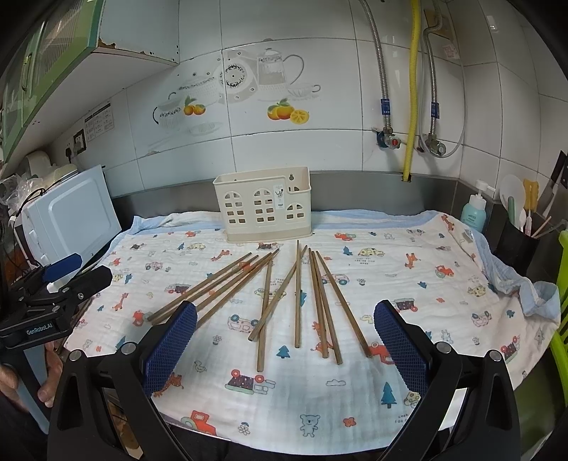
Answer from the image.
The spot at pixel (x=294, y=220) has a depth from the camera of 45.8cm.
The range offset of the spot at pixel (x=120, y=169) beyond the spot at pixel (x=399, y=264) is 19.2cm.
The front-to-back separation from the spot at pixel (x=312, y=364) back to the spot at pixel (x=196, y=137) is 27.7cm.
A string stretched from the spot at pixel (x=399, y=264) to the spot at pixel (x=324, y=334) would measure 20.9cm.
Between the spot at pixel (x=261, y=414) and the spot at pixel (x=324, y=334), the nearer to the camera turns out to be the spot at pixel (x=261, y=414).
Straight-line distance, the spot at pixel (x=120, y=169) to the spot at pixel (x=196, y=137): 32.3cm.
